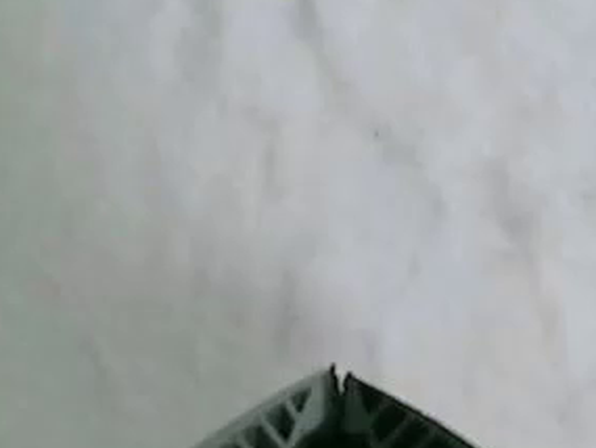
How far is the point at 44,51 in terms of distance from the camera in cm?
18.8

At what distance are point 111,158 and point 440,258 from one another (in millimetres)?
65

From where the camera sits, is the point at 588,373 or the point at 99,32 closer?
the point at 588,373

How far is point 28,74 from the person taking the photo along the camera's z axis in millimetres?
188

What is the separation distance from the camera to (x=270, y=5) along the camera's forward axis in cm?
17.5

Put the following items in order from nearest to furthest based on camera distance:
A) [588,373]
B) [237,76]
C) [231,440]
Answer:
[231,440], [588,373], [237,76]

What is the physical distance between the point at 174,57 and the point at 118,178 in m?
0.025

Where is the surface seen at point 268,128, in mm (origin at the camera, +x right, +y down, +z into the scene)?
(-5, -17, 173)

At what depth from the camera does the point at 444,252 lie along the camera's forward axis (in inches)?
6.36

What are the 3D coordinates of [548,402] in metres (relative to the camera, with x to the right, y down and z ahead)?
(0.042, 0.030, 0.154)

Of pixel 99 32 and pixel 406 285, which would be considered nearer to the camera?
pixel 406 285

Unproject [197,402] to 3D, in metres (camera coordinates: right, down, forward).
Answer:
(-0.018, 0.032, 0.172)

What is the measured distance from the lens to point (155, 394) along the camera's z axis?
0.174 meters

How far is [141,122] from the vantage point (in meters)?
0.180

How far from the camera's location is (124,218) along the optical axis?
0.179 m

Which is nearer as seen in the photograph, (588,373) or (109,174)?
(588,373)

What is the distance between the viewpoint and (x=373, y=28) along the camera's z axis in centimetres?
16.9

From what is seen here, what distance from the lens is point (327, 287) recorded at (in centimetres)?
16.7

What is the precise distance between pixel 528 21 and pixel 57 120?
90 millimetres

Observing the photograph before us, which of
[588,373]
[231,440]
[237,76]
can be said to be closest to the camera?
[231,440]

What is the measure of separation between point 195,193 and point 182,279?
0.016 meters

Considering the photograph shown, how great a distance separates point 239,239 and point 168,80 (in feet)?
0.109
